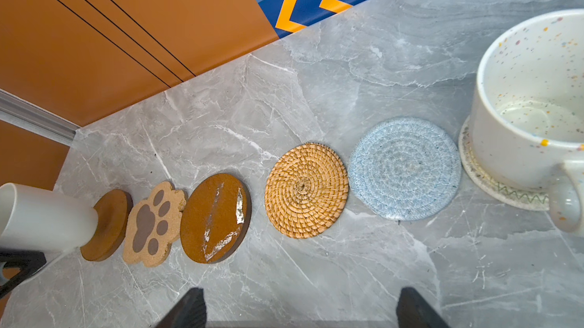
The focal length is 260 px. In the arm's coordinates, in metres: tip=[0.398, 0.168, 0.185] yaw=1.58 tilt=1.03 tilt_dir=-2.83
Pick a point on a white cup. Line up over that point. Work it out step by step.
White cup: at (583, 82)
Going straight down, the gripper lands at: (388, 299)
Gap right in the image ≈ 0.168 m
Gap up in the image ≈ 0.129 m
Image right, in the arm's axes = (cos(yaw), sin(yaw)) = (cos(1.58), sin(1.58)) = (-0.009, 1.000)
Image up, in the arm's axes = (-sin(yaw), cos(yaw)) = (-1.000, -0.009)
Move = gap right * image right + gap up * image up = 0.168 * (-0.009, 1.000) + 0.129 * (-1.000, -0.009) = (-0.131, 0.167) m
Goal = tip + move = (0.398, 0.168) + (-0.131, 0.167) = (0.267, 0.335) m
Length of the move = sqrt((-0.131)^2 + 0.167^2) = 0.212 m
Lined up before the move (within 0.02 m)? 0.212 >= 0.02, so no
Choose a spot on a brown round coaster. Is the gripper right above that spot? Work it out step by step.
Brown round coaster: at (216, 217)
Going straight down, the gripper lands at: (388, 299)
Gap right in the image ≈ -0.199 m
Gap up in the image ≈ 0.089 m
Image right, in the arm's axes = (cos(yaw), sin(yaw)) = (cos(1.58), sin(1.58)) = (-0.009, 1.000)
Image up, in the arm's axes = (-sin(yaw), cos(yaw)) = (-1.000, -0.009)
Move = gap right * image right + gap up * image up = -0.199 * (-0.009, 1.000) + 0.089 * (-1.000, -0.009) = (-0.087, -0.200) m
Goal = tip + move = (0.398, 0.168) + (-0.087, -0.200) = (0.311, -0.032) m
Length of the move = sqrt((-0.087)^2 + (-0.200)^2) = 0.218 m
Lined up (within 0.02 m)? 0.218 >= 0.02, so no
